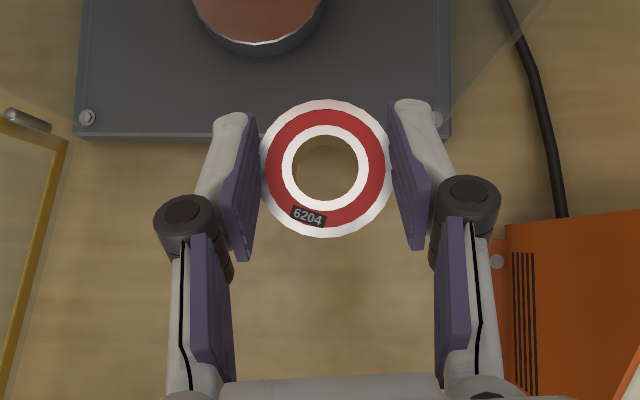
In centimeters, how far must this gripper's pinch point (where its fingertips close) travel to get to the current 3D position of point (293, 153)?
1.3

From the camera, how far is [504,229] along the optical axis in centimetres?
29.3

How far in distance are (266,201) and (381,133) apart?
45mm

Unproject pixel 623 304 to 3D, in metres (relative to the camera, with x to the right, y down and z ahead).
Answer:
(0.121, 0.042, 0.170)

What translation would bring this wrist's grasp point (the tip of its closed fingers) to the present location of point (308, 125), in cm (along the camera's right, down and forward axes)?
(-0.5, -1.3, 0.9)

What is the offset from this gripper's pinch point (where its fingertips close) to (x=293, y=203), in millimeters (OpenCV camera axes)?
(-10, 13, 6)

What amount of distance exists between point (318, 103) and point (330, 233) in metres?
0.044

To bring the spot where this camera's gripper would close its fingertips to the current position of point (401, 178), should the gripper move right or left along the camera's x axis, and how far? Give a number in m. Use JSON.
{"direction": "right", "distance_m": 0.022}

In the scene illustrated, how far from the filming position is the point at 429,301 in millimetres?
290

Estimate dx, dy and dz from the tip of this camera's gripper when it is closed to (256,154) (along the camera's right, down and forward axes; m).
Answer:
(-0.022, -0.002, 0.001)

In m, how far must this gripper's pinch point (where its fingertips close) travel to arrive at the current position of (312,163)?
0.168

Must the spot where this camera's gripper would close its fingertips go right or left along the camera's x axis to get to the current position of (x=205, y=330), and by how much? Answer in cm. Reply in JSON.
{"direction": "left", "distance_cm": 2.3}

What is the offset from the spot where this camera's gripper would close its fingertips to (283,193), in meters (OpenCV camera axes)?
(-0.014, 0.010, 0.007)

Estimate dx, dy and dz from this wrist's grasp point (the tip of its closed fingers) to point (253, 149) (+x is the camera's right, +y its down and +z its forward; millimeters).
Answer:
(-23, -4, 0)

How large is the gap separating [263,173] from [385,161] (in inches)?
1.61

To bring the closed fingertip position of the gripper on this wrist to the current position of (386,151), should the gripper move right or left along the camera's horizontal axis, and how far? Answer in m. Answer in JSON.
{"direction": "right", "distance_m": 0.021}

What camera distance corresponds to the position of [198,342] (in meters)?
0.078

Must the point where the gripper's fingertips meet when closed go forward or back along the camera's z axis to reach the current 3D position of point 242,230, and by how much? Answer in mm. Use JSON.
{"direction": "back", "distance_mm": 20}

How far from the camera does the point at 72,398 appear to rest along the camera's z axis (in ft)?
0.964

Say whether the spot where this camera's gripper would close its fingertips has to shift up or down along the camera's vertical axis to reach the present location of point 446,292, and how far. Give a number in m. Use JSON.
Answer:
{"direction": "down", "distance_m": 0.031}
